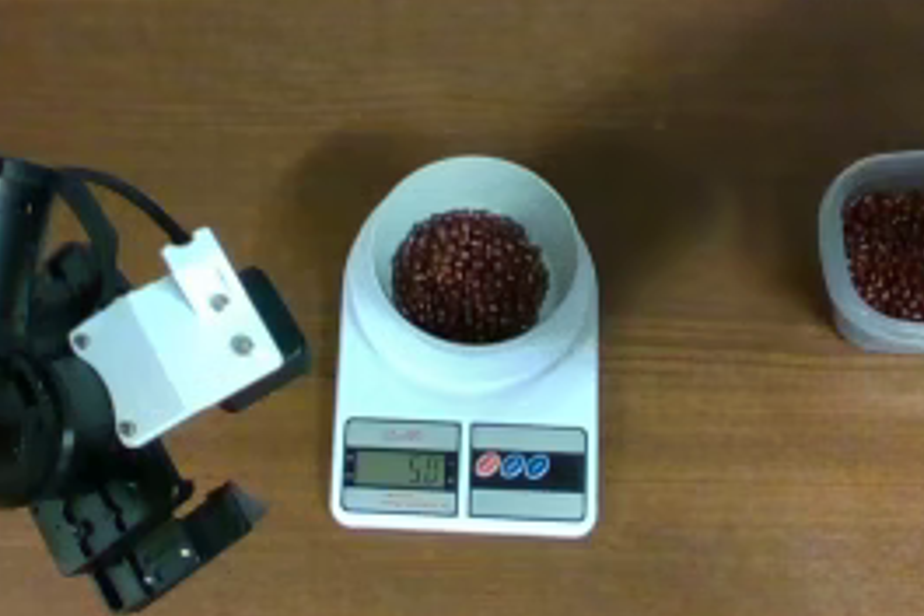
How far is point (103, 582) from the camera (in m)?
0.629
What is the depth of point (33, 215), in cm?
53.2
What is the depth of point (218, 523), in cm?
61.3
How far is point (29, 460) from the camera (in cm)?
55.9
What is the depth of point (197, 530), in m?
0.617
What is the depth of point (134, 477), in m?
0.600
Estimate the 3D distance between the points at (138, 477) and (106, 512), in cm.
2.0
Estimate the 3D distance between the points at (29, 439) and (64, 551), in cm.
7.4
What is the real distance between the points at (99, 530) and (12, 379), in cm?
8.0
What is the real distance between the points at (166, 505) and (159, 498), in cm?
0.4
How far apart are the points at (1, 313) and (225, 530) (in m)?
0.135
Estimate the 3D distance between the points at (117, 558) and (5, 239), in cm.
16.0
